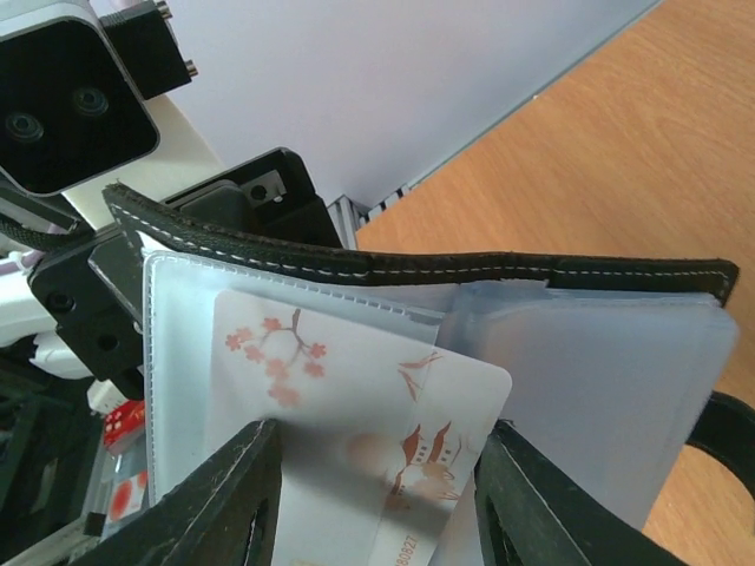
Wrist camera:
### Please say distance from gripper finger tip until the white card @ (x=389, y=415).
0.010 metres.

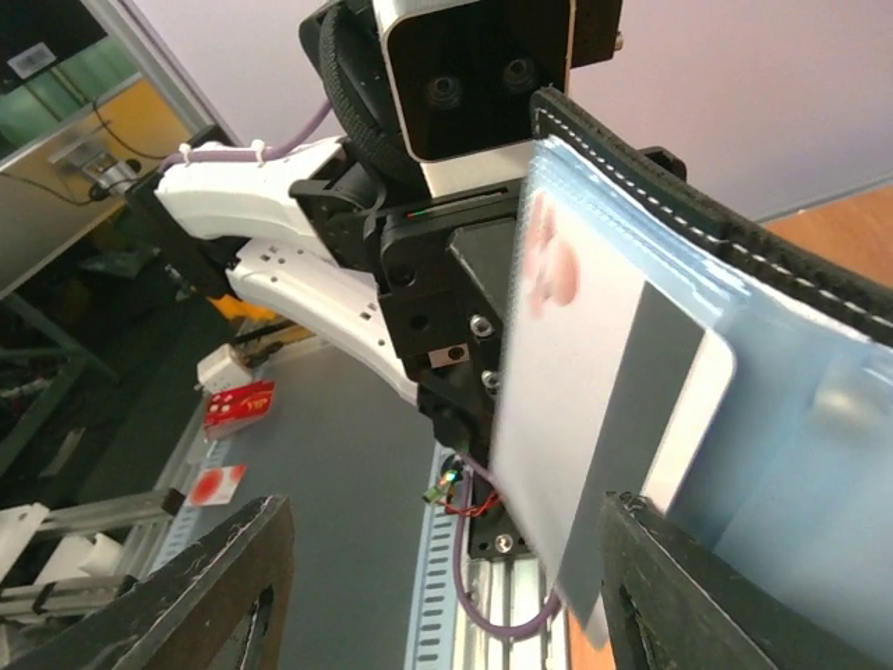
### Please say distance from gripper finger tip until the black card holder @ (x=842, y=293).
0.068 metres.

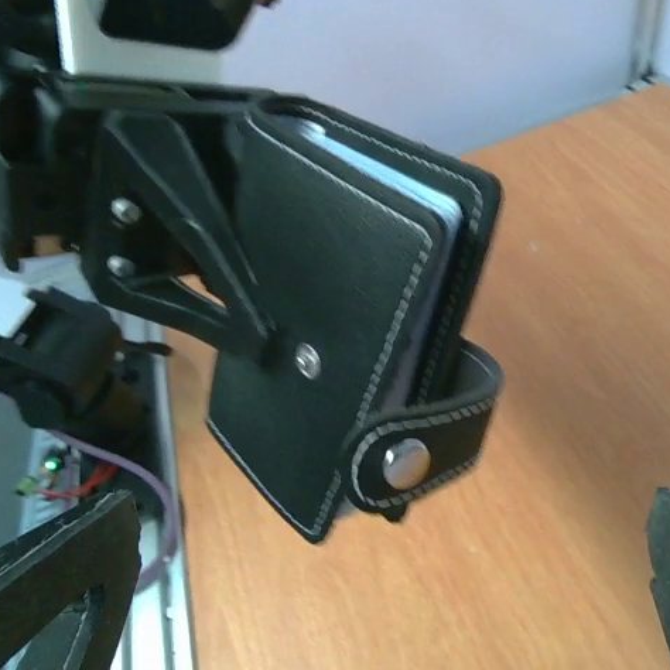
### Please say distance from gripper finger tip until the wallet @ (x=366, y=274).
0.053 metres.

